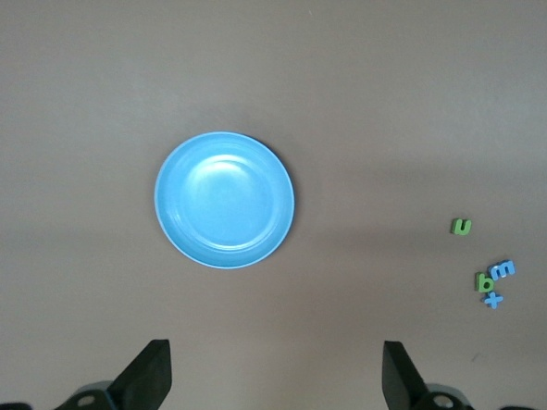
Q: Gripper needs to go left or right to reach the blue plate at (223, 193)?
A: left
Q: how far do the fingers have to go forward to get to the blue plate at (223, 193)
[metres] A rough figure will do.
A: 0.38
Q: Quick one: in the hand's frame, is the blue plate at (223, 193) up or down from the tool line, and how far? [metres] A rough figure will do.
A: up by 0.08
